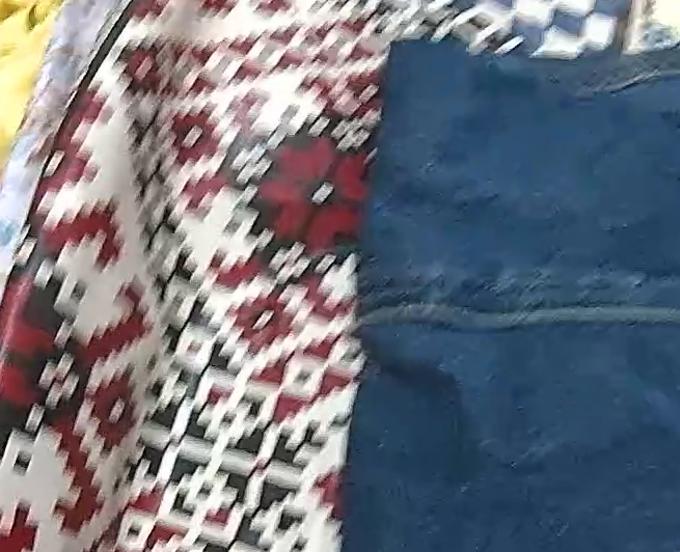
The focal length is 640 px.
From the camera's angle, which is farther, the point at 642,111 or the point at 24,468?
the point at 642,111

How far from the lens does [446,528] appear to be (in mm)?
126

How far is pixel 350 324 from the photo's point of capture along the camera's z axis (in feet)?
0.57

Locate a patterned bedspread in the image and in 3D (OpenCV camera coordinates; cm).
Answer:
(197, 307), at (-4.0, 0.8, 17.7)

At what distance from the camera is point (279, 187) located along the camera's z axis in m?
0.19

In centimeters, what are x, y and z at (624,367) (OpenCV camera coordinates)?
(6.5, 2.0, 13.4)

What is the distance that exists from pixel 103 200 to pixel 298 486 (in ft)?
0.28

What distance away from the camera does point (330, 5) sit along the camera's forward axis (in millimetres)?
208

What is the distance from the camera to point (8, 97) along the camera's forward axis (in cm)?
18.0

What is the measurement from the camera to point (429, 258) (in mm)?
163

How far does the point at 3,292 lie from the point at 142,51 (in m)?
0.07

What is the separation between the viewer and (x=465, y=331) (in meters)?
0.15

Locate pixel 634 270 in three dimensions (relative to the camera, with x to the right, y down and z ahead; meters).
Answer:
(0.073, -0.003, 0.149)

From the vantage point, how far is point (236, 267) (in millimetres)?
182

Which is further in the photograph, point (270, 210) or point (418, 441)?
point (270, 210)

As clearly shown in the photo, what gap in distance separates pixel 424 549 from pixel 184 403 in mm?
79

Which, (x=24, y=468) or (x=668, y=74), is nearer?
(x=24, y=468)

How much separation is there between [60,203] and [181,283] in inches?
1.86
